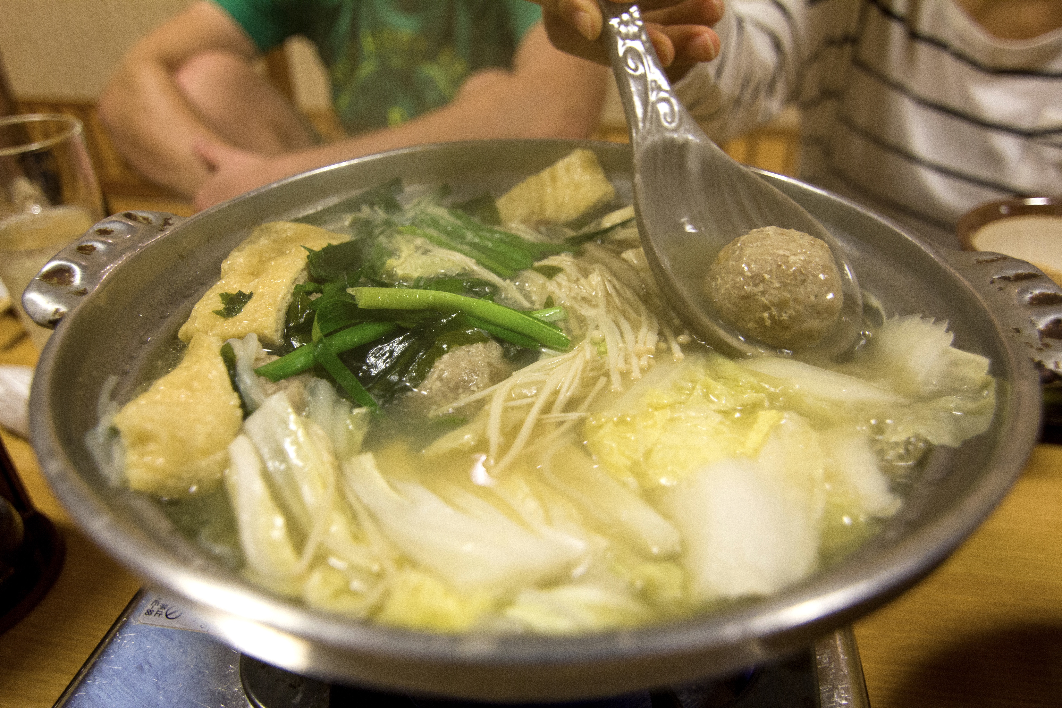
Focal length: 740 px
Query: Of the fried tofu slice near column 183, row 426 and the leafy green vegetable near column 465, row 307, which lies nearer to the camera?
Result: The closer one is the fried tofu slice.
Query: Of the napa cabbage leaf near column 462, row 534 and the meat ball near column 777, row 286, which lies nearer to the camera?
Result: The closer one is the napa cabbage leaf.
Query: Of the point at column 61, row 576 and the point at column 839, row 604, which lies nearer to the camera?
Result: The closer one is the point at column 839, row 604.
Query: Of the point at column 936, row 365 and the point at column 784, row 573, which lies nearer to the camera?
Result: The closer one is the point at column 784, row 573.
